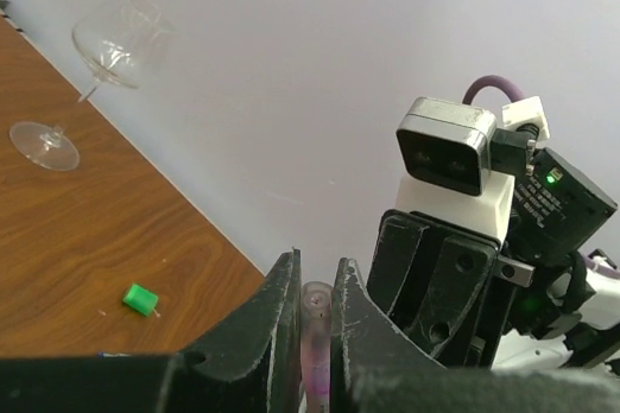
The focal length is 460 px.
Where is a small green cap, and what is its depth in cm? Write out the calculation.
Pixel: (139, 298)
Opposite edges: (127, 292), (153, 307)
Size in the image = √((153 - 127)² + (307 - 292)²) = 30 px
Physical size ≈ 3.1 cm
Depth = focal length · physical size / size in the image = 460 · 3.1 / 30 = 47.5 cm
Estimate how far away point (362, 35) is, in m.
0.68
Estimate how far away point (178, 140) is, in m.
0.77
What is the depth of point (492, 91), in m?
0.67
